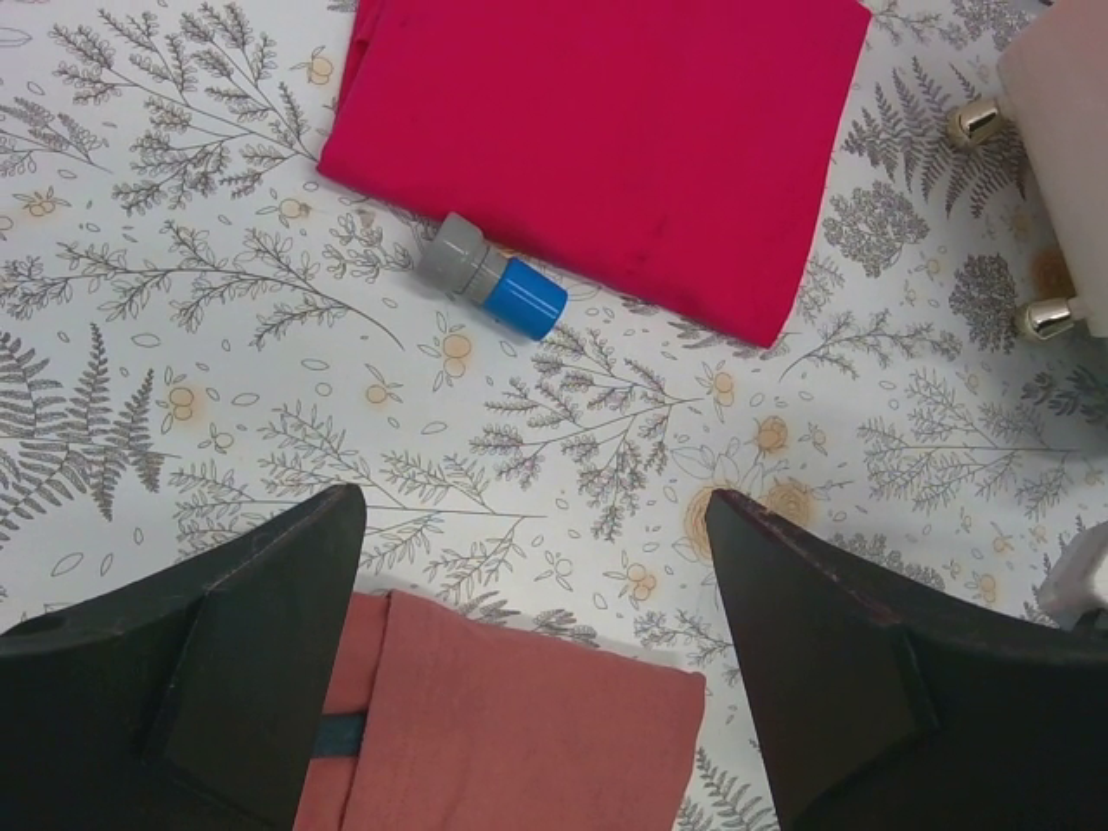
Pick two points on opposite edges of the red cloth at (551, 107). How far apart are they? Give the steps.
Actual span ≈ 24.8 cm
Opposite edges: (348, 55), (825, 177)
Span in pixels = √((825 - 348)² + (177 - 55)²) = 492 px
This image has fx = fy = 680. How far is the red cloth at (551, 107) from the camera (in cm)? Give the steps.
Depth = focal length × actual span / span in pixels = 680 × 24.8 / 492 = 34.3 cm
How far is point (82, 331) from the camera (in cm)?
26.9
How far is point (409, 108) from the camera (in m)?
0.300
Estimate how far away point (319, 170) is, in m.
0.291
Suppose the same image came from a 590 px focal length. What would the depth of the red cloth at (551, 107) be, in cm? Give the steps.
Depth = focal length × actual span / span in pixels = 590 × 24.8 / 492 = 29.7 cm
